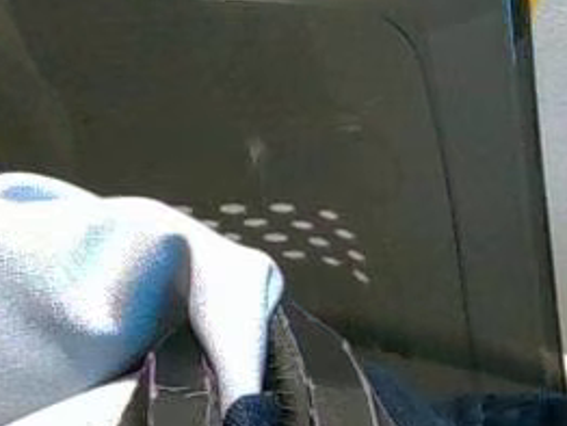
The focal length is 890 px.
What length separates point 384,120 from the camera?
0.381 m

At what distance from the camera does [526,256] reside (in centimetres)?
40.8

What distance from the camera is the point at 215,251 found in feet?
0.341

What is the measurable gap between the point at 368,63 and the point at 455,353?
0.132 meters

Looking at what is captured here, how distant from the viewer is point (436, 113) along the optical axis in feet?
1.275

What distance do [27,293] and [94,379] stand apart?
0.043 feet

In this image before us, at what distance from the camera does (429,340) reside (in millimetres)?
399

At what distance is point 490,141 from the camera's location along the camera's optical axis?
0.398 metres

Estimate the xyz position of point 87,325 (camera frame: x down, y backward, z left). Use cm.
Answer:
(1.3, -10.2, 2.3)

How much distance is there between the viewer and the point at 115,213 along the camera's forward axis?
0.108 metres

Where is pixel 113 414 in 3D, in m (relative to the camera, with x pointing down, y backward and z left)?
(0.022, -0.096, 0.019)

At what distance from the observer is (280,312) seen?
0.099 meters

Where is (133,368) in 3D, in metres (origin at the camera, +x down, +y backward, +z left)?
(0.018, -0.103, 0.018)

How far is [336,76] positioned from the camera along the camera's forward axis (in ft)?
1.218

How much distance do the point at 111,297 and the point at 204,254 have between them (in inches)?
0.48
